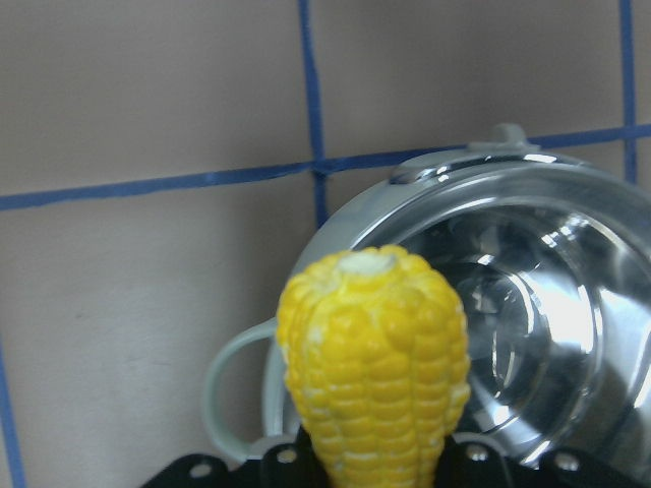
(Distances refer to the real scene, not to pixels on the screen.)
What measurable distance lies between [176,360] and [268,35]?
0.244 metres

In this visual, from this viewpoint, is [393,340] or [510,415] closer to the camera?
[393,340]

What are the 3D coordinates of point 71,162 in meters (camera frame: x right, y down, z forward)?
(-0.176, -0.058, 0.324)

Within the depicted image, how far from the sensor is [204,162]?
1.099 ft

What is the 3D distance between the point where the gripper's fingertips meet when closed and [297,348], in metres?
0.056

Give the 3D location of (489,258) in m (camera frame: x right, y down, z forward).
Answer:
(0.106, 0.008, 0.308)

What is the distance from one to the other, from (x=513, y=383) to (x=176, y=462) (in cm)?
27.6

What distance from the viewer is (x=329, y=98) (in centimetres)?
33.8

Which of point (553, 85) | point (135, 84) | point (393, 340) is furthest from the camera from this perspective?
point (553, 85)

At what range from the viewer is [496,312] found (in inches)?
12.61

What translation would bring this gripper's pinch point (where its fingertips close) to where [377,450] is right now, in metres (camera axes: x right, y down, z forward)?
(0.000, -0.007, -0.044)

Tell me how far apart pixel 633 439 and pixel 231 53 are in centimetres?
36.7

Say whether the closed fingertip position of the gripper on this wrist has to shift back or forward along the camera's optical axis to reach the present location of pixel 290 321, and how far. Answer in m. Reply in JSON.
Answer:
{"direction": "back", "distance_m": 0.033}

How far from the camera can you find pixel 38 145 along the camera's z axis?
12.52 inches

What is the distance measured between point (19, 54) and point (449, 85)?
0.295 m

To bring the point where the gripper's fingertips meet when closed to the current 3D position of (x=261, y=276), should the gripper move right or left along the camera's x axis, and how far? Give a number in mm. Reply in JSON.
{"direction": "left", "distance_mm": 61}

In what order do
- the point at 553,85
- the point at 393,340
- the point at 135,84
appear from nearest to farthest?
the point at 393,340 → the point at 135,84 → the point at 553,85

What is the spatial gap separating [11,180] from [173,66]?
13.5cm

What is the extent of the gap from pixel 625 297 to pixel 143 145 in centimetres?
33.4

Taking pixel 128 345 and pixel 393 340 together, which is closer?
pixel 393 340

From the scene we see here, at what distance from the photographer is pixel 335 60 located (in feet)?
1.106

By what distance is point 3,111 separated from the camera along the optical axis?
1.024 ft

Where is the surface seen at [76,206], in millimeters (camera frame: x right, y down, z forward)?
(-177, -27, 332)

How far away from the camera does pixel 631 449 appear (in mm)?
293

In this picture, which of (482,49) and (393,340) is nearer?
(393,340)

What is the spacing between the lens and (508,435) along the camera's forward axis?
1.065 ft

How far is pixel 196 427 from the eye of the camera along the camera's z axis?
353 millimetres
